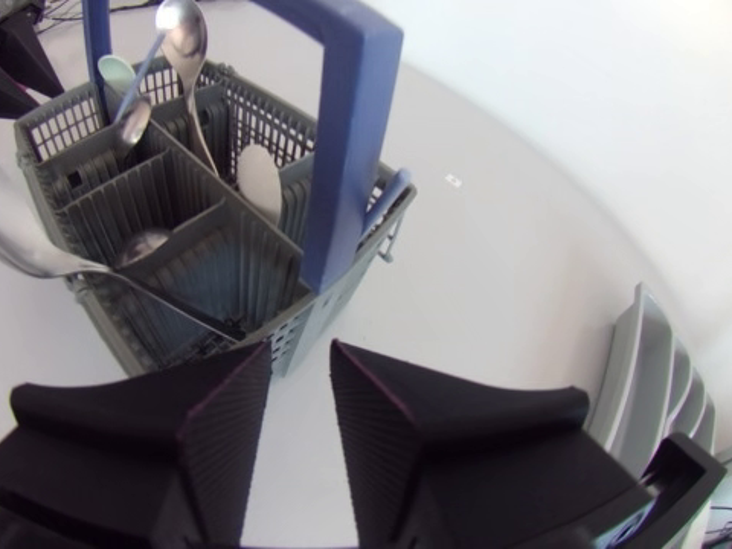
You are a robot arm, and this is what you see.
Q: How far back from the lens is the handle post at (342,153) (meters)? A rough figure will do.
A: The handle post at (342,153) is at a depth of 0.08 metres.
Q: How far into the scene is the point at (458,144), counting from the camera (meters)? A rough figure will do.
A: From where the picture was taken, the point at (458,144) is about 0.45 metres away.
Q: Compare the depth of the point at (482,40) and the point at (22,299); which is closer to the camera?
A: In the depth comparison of the point at (482,40) and the point at (22,299), the closer one is the point at (22,299).
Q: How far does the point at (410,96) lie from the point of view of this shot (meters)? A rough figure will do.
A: The point at (410,96) has a depth from the camera of 0.50 metres.
